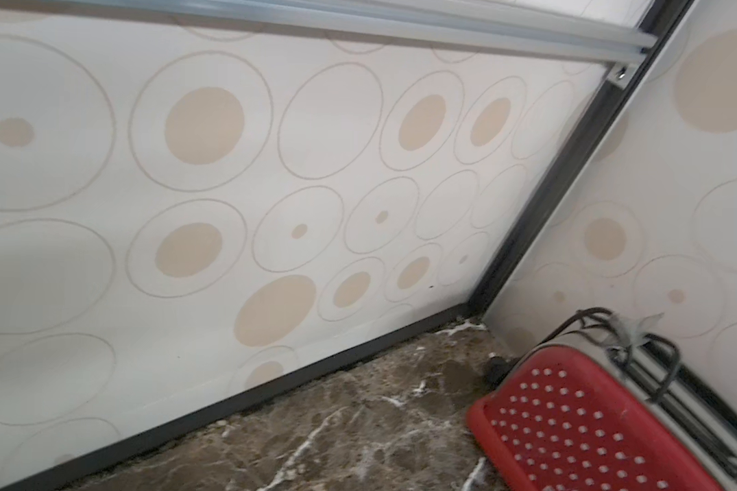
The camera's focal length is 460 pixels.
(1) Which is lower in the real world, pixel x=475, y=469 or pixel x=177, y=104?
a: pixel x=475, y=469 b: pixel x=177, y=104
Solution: a
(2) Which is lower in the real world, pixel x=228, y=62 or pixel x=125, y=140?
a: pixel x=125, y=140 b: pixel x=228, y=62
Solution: a
